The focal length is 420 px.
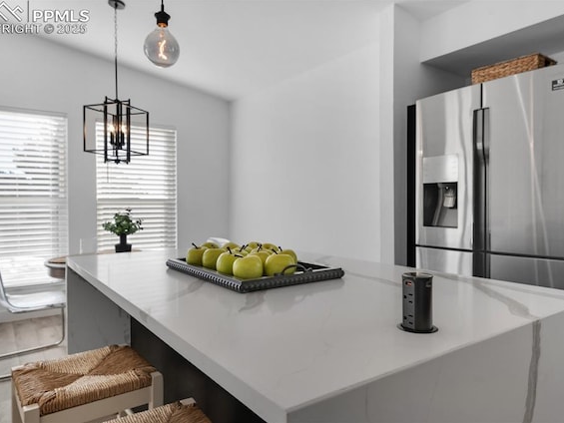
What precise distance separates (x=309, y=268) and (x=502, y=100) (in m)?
1.73

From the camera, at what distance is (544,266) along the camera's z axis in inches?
90.0

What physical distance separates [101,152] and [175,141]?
194 cm

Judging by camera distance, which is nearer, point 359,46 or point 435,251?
point 435,251

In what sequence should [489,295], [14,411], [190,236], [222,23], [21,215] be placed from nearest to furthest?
1. [489,295]
2. [14,411]
3. [222,23]
4. [21,215]
5. [190,236]

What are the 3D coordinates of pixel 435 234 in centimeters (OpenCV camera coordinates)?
(102, 16, 282)

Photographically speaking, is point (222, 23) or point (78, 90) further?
point (78, 90)

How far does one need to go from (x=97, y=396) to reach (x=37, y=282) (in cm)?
381

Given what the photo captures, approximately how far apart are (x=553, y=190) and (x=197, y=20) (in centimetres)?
298

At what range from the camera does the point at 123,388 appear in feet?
4.39

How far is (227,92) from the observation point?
5.39m

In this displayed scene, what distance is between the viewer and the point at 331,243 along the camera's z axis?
408 cm

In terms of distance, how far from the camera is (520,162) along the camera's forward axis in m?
2.39

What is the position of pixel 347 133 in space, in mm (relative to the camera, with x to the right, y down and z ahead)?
(601, -715, 3873)

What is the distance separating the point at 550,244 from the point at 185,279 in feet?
6.32

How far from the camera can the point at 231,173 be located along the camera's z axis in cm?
579

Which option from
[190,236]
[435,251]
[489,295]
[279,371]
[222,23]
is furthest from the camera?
[190,236]

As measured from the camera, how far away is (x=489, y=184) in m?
2.53

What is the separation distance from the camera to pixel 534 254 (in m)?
2.32

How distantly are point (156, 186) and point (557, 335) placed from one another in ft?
16.0

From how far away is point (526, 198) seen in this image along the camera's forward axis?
2.35 m

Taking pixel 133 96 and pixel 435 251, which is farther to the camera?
pixel 133 96

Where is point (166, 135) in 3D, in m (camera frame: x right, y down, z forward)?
(-1.46, -0.96, 5.34)
